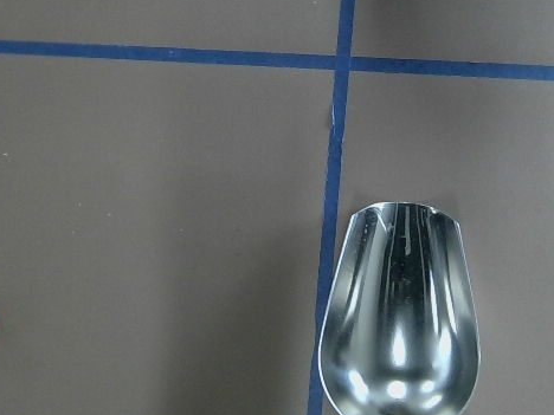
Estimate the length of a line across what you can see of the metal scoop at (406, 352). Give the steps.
Real size ~ 10.2 cm
Opposite edges: (319, 352), (478, 352)
Apparent size = 478 - 319 = 159 px
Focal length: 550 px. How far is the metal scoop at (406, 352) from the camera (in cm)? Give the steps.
Depth = focal length * real size / apparent size = 550 * 10.2 / 159 = 35.3 cm
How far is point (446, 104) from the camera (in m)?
0.373
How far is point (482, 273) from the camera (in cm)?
36.9
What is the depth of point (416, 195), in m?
0.374
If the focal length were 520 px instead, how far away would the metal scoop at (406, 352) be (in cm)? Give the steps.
Depth = focal length * real size / apparent size = 520 * 10.2 / 159 = 33.4 cm
